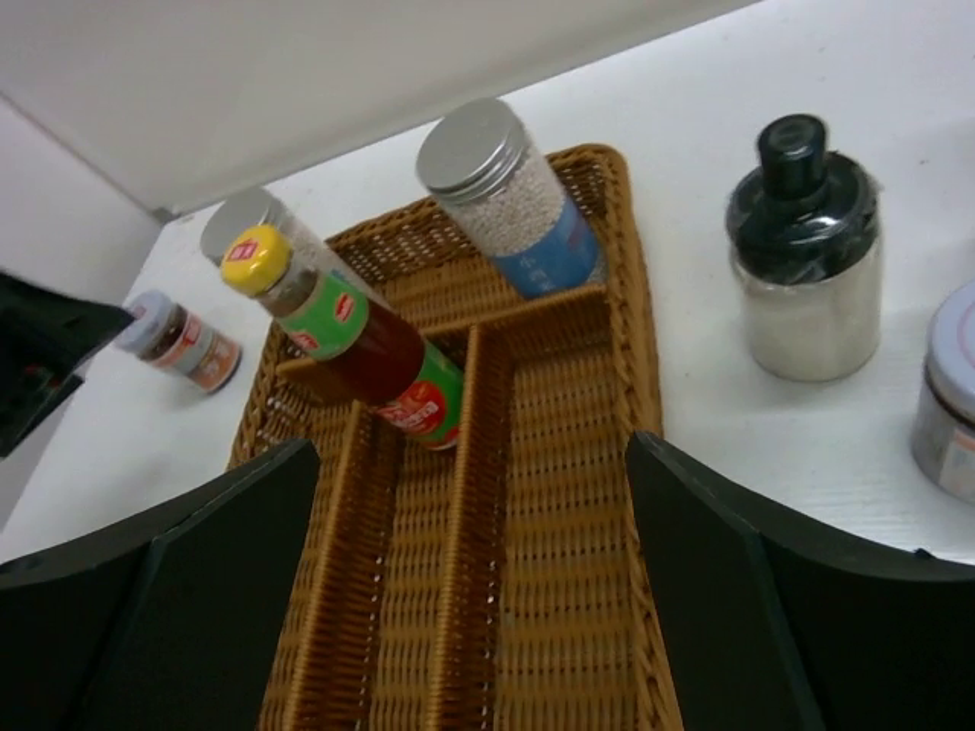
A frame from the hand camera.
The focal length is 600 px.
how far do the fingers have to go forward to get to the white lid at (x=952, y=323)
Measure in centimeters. Around 6.7 cm forward.
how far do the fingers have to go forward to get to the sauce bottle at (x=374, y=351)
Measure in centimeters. Around 12.5 cm forward.
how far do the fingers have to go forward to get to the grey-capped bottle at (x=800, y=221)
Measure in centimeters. Around 11.9 cm forward.
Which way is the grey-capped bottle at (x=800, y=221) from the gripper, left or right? right
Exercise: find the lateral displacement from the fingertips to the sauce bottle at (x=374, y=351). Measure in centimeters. Something like 5.4 cm to the left.
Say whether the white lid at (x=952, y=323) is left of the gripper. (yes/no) no
